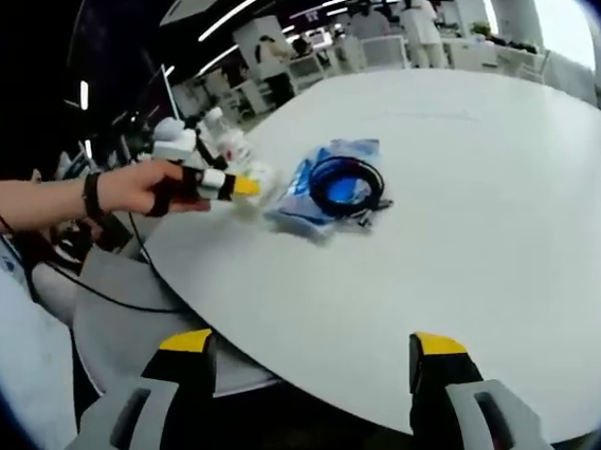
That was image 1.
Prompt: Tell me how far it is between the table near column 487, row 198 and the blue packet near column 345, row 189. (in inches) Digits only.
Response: 8.2

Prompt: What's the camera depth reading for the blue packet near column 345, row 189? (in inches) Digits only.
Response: 12.5

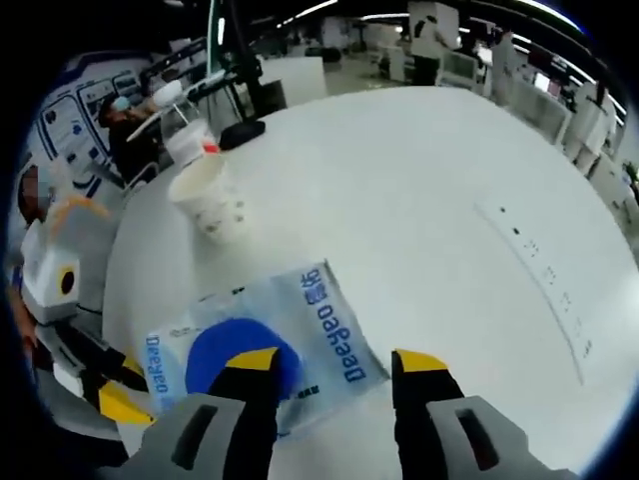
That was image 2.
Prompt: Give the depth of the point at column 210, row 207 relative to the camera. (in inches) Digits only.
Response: 6.4

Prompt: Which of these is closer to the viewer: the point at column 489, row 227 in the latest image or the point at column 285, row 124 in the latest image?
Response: point at column 489, row 227 in the latest image

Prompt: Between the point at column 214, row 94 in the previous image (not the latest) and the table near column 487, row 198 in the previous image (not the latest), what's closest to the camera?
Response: table near column 487, row 198 in the previous image (not the latest)

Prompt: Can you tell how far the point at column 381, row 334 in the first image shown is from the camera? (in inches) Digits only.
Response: 7.1

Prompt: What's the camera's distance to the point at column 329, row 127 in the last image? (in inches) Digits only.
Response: 13.2

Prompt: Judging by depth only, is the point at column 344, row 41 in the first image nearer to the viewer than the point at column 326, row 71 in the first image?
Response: No

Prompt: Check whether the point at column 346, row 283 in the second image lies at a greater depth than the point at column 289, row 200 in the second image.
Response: No

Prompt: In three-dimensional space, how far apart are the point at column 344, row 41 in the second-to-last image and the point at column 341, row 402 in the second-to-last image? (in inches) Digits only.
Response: 180.5

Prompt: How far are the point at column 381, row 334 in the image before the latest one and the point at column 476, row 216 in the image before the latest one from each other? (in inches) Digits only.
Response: 7.3

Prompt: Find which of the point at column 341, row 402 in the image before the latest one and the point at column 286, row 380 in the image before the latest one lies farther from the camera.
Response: point at column 286, row 380 in the image before the latest one

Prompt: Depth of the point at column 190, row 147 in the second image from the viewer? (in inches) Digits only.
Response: 6.7

